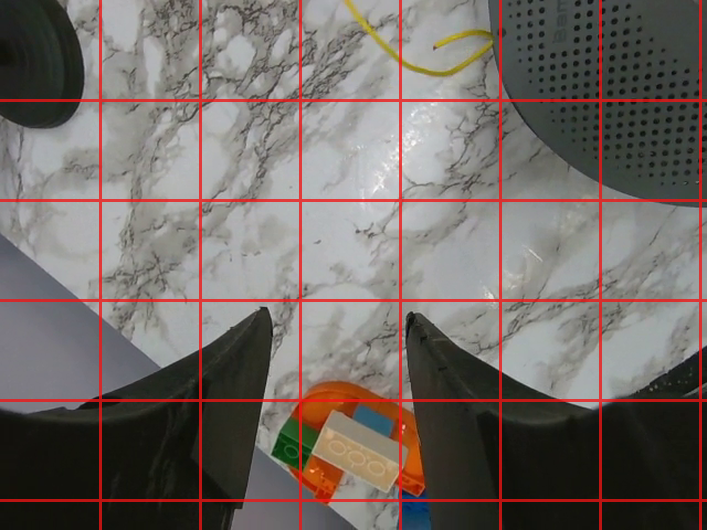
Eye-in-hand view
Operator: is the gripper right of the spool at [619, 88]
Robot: No.
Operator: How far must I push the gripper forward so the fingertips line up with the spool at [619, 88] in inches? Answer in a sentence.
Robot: Along where the gripper points, the separation between its tips and the spool at [619, 88] is 3.7 in.
